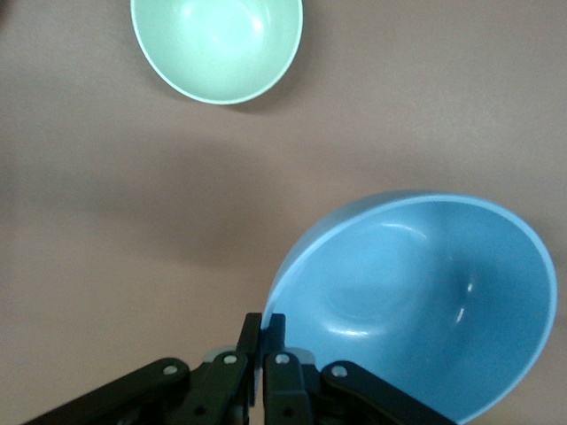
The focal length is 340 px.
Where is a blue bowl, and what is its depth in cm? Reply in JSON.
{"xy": [425, 301], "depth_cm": 19.5}
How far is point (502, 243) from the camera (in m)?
0.156
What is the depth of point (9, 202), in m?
0.359
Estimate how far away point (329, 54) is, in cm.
33.4
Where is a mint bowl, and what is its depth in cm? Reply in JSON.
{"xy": [216, 44], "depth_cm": 31.7}
